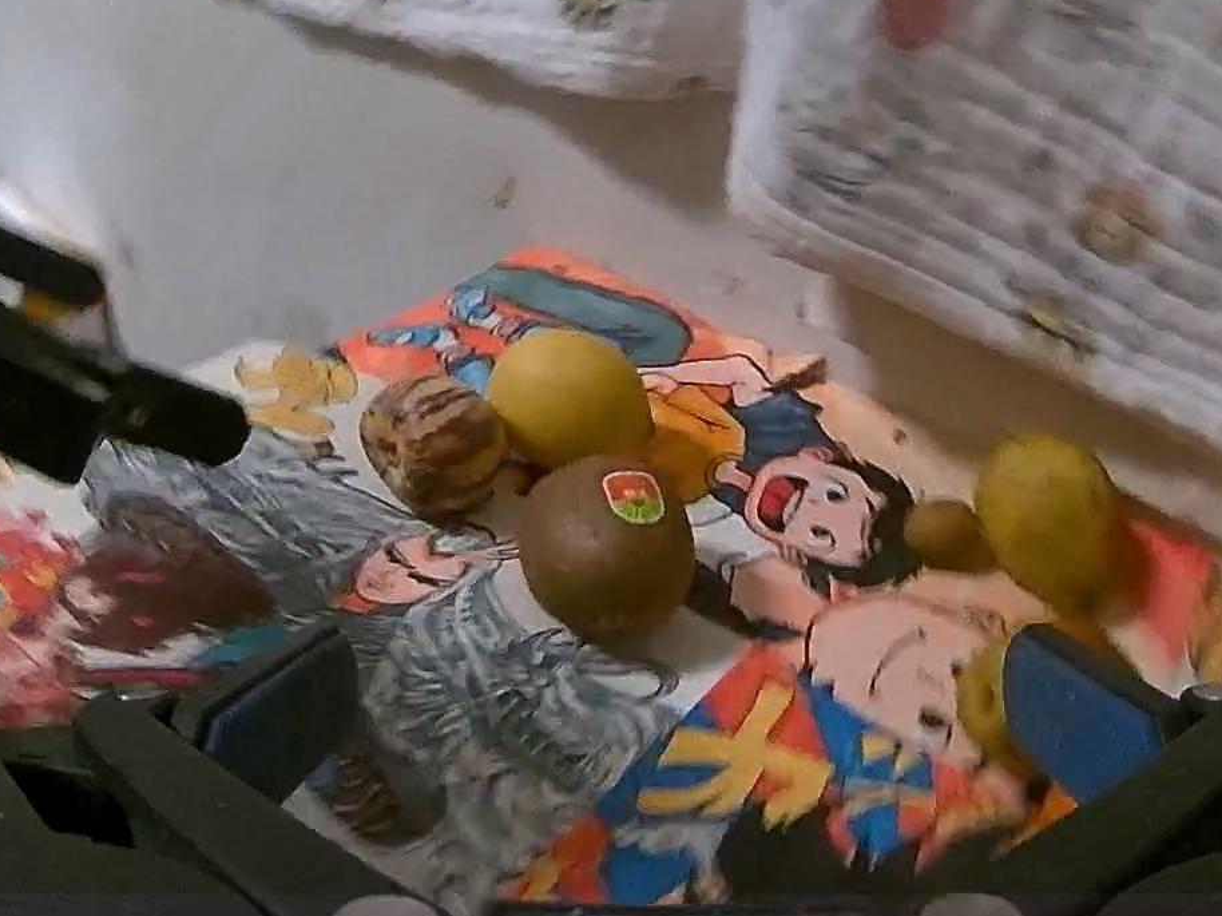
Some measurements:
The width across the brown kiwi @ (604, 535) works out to 2 in.
